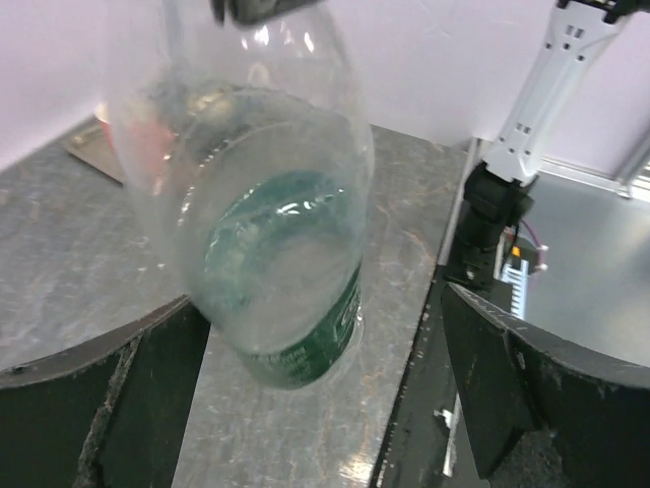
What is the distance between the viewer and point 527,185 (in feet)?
1.661

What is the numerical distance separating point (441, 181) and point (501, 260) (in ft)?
0.643

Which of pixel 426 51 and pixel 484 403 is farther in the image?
pixel 426 51

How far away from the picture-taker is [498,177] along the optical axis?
51.1 centimetres

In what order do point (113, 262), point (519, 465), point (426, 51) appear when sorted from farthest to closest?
point (426, 51), point (113, 262), point (519, 465)

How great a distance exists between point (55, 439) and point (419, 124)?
864 millimetres

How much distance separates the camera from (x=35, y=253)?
1.780ft

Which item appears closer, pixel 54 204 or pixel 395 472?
pixel 395 472

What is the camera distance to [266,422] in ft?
1.388

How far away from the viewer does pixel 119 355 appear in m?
0.088

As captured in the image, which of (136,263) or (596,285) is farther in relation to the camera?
(596,285)

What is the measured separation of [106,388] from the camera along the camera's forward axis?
0.271ft

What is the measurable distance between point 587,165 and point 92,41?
0.995 m

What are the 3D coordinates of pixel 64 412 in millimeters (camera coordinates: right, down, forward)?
(-48, 30, 71)

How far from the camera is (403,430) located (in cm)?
42.8

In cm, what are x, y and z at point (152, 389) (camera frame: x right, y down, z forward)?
(-4.7, 3.8, 10.4)

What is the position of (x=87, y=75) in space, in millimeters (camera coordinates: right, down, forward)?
(-478, -335, 776)

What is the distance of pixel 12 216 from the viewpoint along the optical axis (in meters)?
0.585

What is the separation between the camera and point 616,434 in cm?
6.0

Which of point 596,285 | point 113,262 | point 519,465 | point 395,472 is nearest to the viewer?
point 519,465

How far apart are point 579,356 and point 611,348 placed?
558 millimetres

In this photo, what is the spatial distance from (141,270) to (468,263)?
462 millimetres
